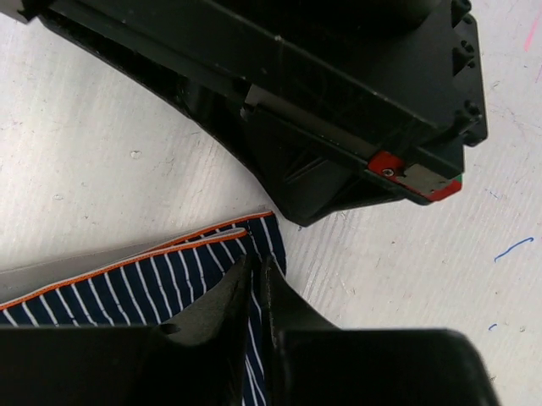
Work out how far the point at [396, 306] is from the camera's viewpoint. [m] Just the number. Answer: 0.173
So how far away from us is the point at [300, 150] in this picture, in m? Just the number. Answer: 0.108
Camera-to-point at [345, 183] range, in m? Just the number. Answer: 0.113
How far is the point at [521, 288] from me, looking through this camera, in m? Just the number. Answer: 0.179
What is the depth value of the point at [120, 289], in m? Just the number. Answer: 0.147
